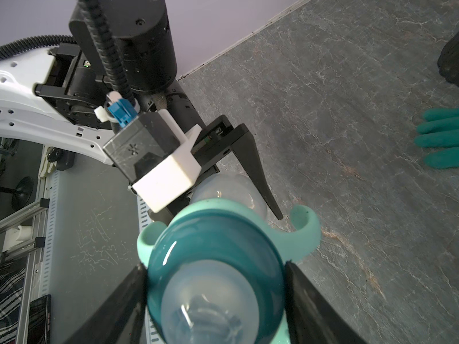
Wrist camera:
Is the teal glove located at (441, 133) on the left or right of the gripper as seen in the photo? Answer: Right.
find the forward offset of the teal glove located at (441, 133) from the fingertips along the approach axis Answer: 22.4 cm.
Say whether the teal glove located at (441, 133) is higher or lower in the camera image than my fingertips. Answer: Higher.
